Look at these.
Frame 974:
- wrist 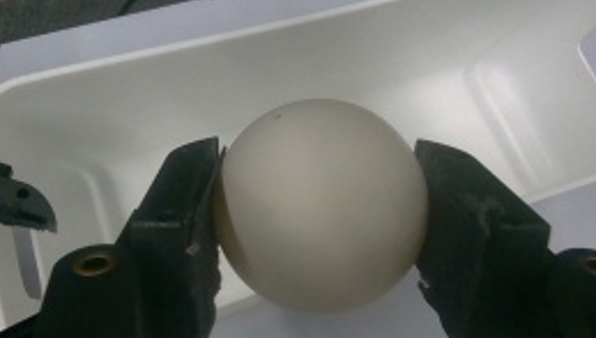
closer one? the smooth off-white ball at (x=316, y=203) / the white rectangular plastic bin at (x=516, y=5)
smooth off-white ball
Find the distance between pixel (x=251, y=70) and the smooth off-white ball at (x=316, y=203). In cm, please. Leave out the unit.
14.2
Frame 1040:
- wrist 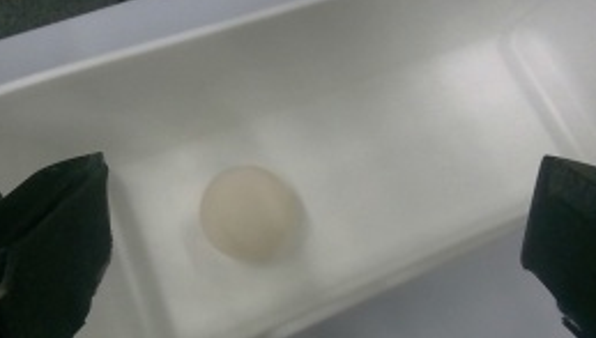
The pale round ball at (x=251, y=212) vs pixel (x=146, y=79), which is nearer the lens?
pixel (x=146, y=79)
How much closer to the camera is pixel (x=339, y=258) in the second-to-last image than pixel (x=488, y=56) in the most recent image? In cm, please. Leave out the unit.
19.1
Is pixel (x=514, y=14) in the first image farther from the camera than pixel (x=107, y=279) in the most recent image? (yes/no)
yes
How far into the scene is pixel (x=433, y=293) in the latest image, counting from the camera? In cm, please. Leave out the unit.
23.8
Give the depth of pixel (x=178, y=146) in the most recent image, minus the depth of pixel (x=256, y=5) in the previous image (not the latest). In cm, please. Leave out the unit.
-7.6
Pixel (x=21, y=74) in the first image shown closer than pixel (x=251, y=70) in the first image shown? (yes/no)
no
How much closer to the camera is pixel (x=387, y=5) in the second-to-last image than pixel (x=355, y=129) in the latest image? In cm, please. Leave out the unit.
5.1
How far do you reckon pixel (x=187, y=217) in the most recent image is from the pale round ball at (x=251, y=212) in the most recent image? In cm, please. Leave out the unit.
3.1
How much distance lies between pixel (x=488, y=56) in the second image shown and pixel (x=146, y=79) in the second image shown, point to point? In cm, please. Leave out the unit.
19.0
